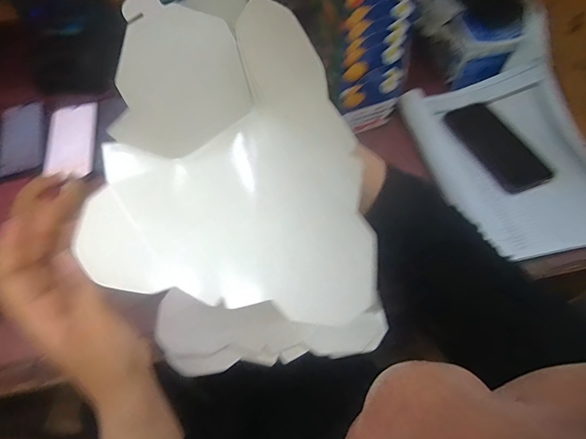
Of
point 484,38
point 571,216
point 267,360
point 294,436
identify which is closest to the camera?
point 267,360

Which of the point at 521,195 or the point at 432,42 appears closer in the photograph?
the point at 521,195

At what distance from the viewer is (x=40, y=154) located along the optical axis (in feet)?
1.95

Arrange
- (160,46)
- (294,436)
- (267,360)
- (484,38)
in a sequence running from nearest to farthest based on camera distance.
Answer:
1. (160,46)
2. (267,360)
3. (294,436)
4. (484,38)

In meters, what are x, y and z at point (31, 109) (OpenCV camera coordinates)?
(-0.457, -0.192, 0.630)

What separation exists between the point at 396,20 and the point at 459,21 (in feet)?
0.70

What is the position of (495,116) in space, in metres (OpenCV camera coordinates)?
(0.304, -0.156, 0.601)

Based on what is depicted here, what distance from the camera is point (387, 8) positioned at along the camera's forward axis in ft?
1.47

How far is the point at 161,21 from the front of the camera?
0.861 feet

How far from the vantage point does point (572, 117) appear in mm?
588

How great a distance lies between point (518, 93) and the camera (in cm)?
59.8

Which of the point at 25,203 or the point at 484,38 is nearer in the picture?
the point at 25,203

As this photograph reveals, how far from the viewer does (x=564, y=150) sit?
561mm

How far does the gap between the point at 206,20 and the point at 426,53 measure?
517 millimetres

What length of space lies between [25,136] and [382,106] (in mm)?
578

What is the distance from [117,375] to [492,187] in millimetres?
502

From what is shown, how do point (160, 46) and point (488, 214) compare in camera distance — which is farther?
point (488, 214)

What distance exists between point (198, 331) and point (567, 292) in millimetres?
552

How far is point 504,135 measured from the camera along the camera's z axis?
0.59 metres

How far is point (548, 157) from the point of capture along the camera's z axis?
0.55 m

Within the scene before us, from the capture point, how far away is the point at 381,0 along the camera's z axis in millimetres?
431

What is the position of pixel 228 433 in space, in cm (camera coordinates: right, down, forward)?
(-7.7, 25.0, 44.0)

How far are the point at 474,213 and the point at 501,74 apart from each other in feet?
0.83
